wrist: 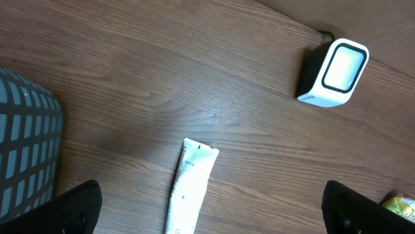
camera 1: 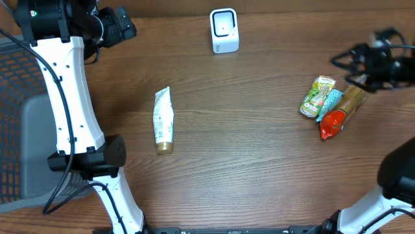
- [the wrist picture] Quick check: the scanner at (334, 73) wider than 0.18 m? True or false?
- False.
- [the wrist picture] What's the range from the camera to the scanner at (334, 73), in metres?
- The distance between the lens and the scanner at (334, 73) is 0.39 m.
